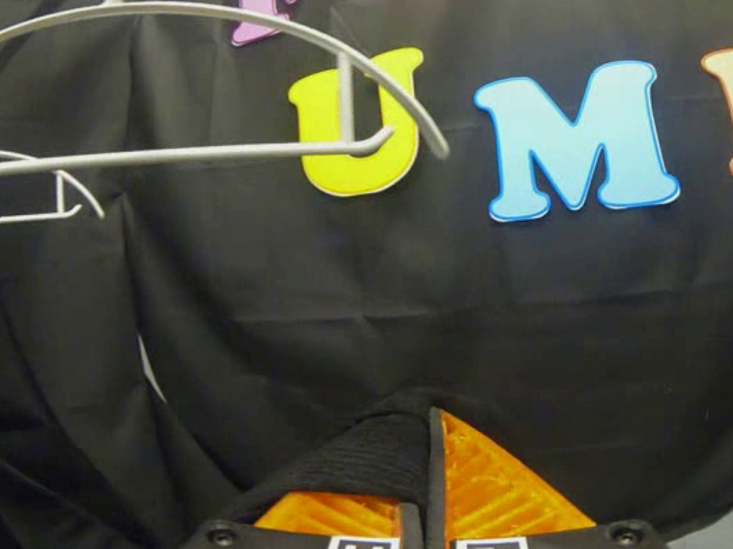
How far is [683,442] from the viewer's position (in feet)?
2.162

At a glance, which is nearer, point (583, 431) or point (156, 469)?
point (583, 431)

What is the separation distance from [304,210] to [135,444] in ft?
2.472

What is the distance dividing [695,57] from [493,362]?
75.4 centimetres

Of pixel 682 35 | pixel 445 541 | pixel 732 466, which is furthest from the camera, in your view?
pixel 732 466

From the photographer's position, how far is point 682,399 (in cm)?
64.0

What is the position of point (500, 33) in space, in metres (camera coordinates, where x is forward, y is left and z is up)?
(0.698, -0.245, 0.519)

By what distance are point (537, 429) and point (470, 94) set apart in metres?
0.722

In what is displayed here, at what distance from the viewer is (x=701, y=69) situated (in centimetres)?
54.5

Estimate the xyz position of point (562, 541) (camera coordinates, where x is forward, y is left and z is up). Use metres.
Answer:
(0.066, -0.035, -0.062)

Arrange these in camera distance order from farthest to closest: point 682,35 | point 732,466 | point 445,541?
1. point 732,466
2. point 682,35
3. point 445,541

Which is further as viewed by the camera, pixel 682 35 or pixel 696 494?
pixel 696 494

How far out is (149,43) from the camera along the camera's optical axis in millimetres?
936

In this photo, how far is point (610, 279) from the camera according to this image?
0.664 m

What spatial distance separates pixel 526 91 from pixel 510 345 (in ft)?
1.700

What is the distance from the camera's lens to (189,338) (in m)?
0.975

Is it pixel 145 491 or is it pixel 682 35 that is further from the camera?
pixel 145 491

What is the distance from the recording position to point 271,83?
891mm

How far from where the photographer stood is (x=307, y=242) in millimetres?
857

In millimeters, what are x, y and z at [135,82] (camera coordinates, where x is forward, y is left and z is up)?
(957, 638, 548)

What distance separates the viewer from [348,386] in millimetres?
846

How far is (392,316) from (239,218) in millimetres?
395

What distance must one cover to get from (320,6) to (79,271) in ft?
2.868
